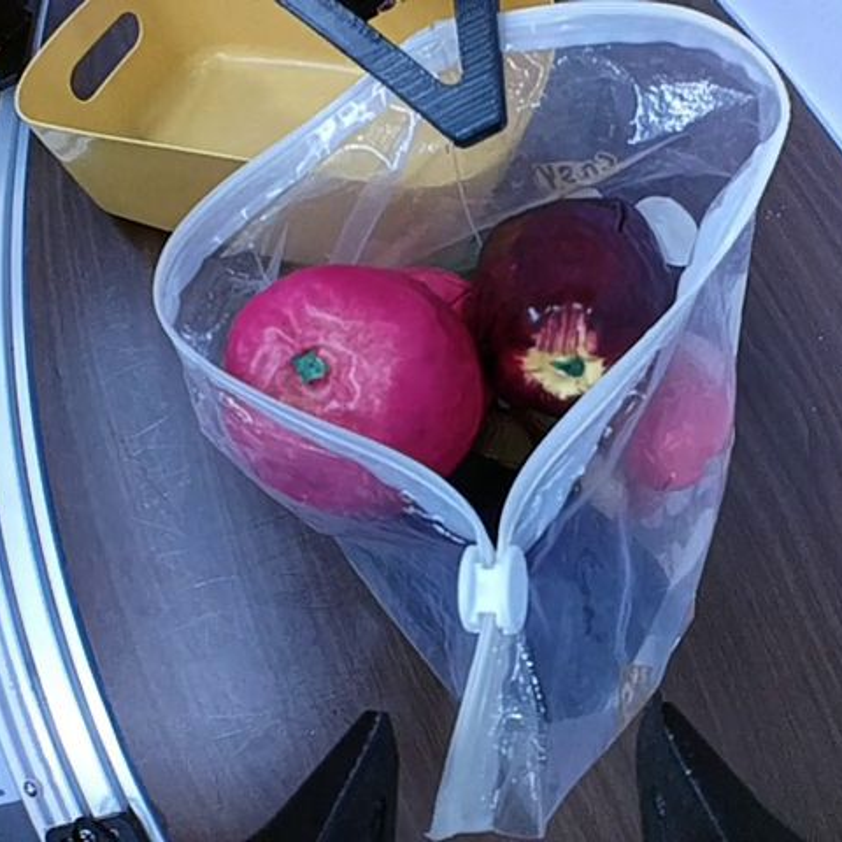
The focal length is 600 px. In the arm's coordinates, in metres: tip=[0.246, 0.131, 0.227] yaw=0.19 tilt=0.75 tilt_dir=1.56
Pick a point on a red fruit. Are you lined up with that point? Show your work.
Red fruit: at (574, 279)
Spot straight below the gripper: (437, 650)
Offset right in the image ≈ 0.024 m
Offset up in the image ≈ 0.107 m
Image right, in the arm's axes = (cos(yaw), sin(yaw)) = (cos(0.19), sin(0.19)) = (0.982, 0.189)
Image up, in the arm's axes = (-sin(yaw), cos(yaw)) = (-0.189, 0.982)
Move = offset right × image right + offset up × image up = 0.024 × (0.982, 0.189) + 0.107 × (-0.189, 0.982) = (0.003, 0.110) m
Goal = tip + move = (0.246, 0.131) + (0.003, 0.110) = (0.249, 0.241) m
Distance to move = √(0.003² + 0.110²) = 0.110 m
Lined up (within 0.02 m)? 0.110 ≥ 0.02, so no
